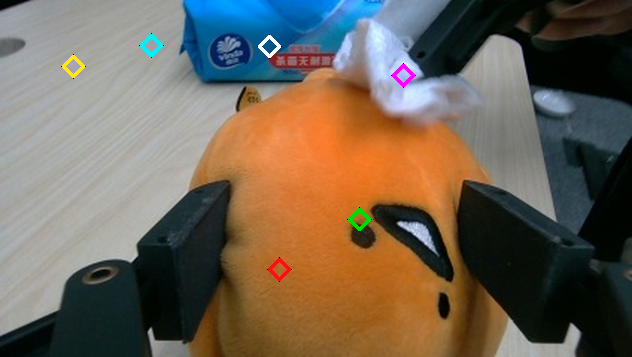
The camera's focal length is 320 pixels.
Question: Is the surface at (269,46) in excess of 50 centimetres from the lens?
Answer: no

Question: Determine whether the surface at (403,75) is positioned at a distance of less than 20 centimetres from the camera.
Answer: yes

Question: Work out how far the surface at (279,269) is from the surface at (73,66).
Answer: around 34.6 centimetres

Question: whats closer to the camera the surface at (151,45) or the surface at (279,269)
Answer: the surface at (279,269)

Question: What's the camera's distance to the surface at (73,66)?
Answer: around 30.7 centimetres

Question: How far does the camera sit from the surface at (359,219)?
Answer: around 8.0 centimetres

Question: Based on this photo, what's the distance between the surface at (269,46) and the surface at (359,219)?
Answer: around 22.8 centimetres

